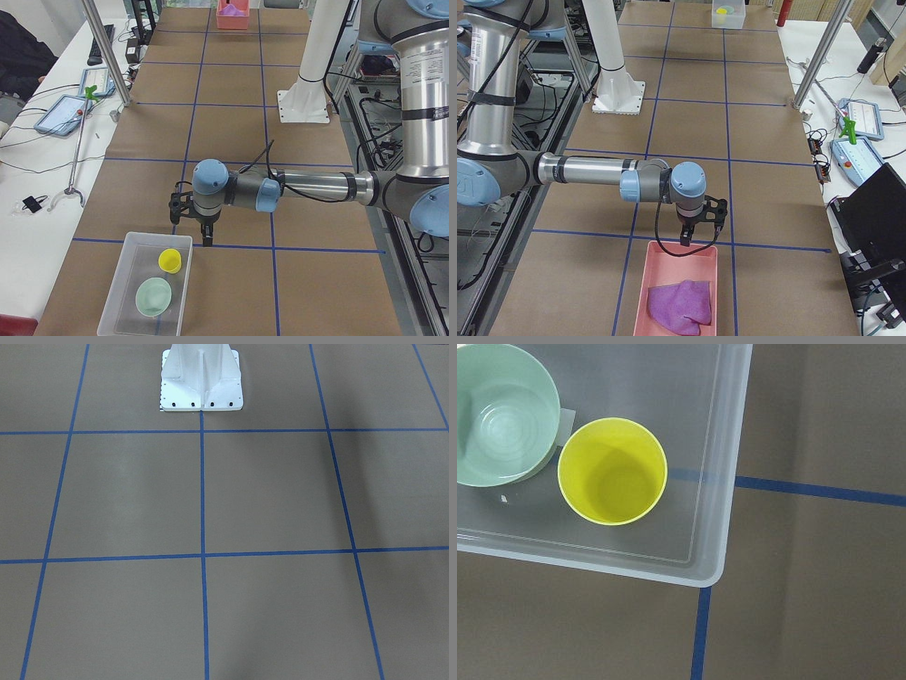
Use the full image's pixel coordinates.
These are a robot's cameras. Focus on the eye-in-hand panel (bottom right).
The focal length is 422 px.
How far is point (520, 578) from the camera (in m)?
0.364
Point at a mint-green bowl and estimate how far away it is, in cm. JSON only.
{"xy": [485, 412], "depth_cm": 37.8}
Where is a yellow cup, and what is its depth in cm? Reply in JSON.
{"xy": [611, 470], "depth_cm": 36.7}
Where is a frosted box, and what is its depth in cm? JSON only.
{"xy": [736, 449], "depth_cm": 28.0}
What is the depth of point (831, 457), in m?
0.378
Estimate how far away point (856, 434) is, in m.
0.380
